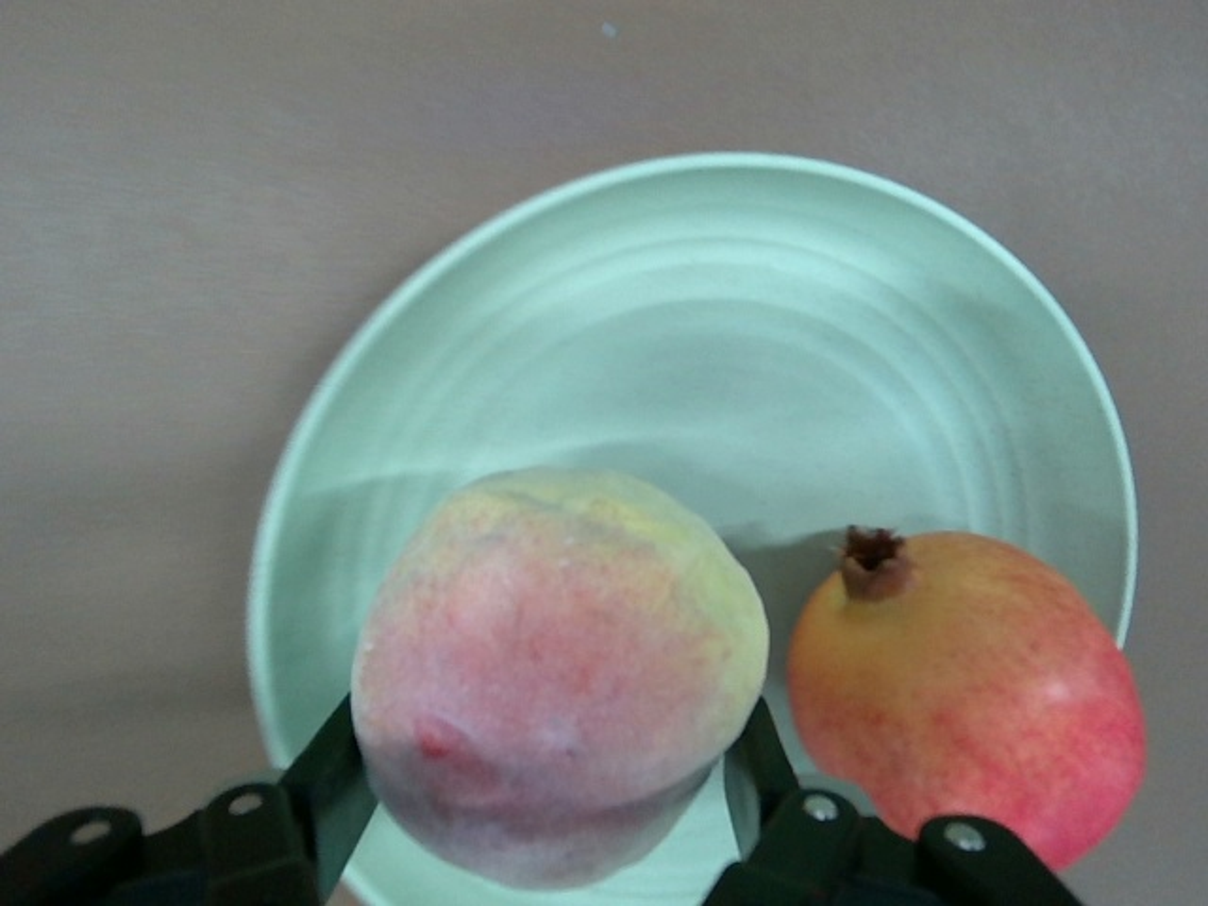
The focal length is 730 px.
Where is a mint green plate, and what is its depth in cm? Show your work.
Pixel: (778, 338)
Opposite edges: (284, 454), (1130, 469)
Size in the image = √((1130 − 284)² + (469 − 454)²) = 846 px
Actual size ≈ 20.9 cm
Depth = focal length × actual size / size in the image = 730 × 20.9 / 846 = 18.0 cm
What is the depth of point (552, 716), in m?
0.111
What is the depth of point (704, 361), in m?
0.192
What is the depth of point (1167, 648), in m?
0.238
